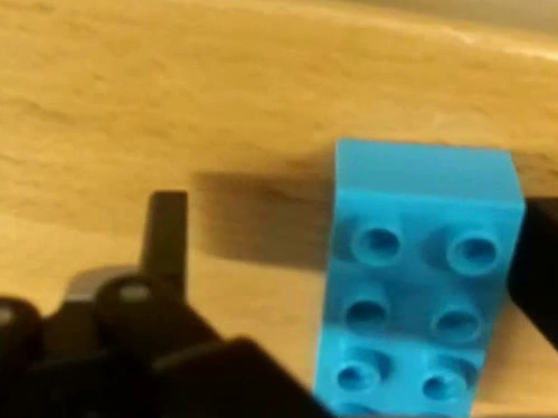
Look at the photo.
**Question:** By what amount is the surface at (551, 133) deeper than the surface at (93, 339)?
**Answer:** 0.047 meters.

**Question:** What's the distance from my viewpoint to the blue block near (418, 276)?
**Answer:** 0.156 meters.

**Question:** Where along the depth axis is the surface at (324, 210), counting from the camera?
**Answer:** 0.173 meters.

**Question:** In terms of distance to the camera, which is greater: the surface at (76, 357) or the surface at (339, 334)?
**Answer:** The surface at (339, 334).

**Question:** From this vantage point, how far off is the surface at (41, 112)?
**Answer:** 0.164 meters.

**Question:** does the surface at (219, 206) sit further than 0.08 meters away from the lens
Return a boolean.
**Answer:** True

